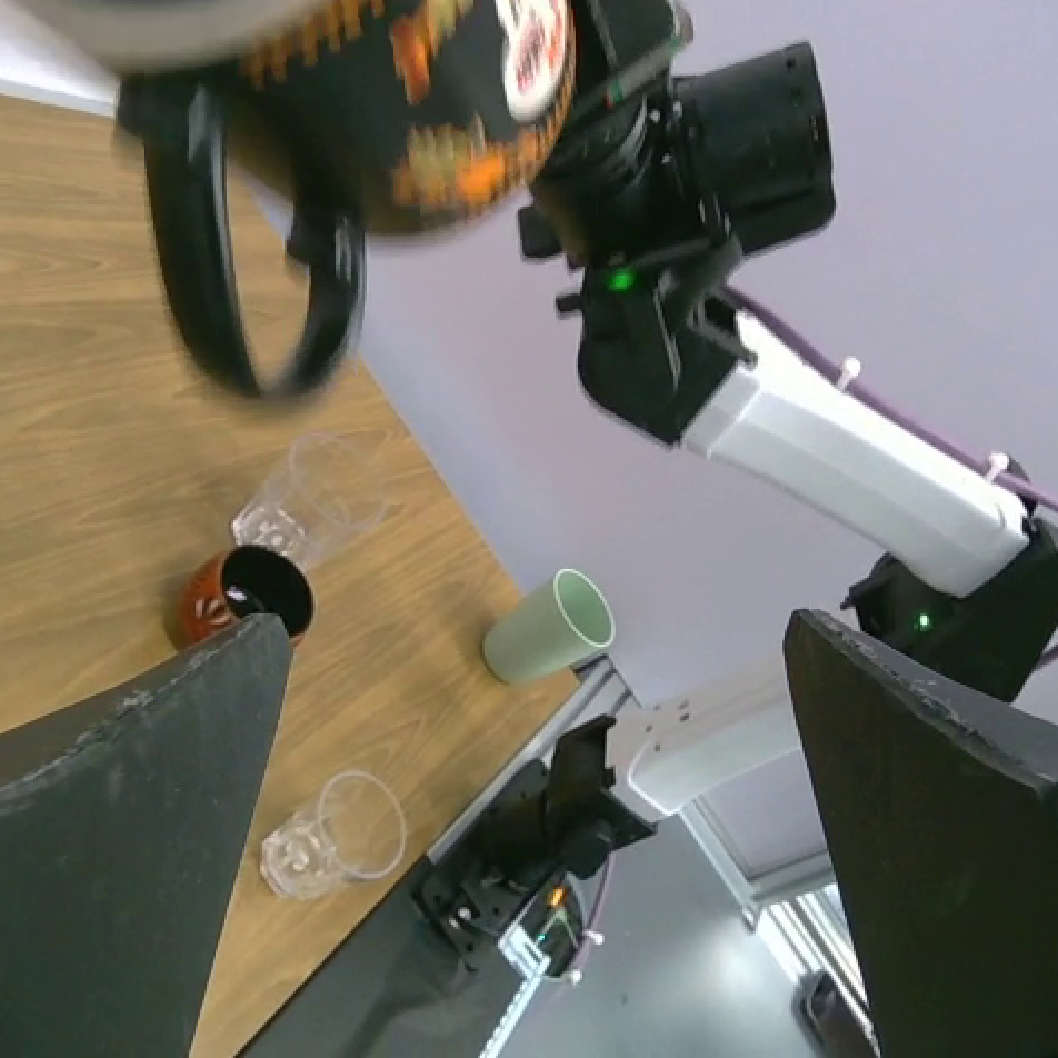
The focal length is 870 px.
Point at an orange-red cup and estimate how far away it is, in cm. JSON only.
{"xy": [241, 581], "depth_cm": 58.2}
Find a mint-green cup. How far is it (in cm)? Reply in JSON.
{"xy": [559, 625], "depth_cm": 74.4}
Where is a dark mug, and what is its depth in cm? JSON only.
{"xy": [394, 112], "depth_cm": 16.8}
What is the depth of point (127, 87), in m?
0.14
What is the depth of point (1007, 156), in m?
0.69
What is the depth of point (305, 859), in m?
0.54
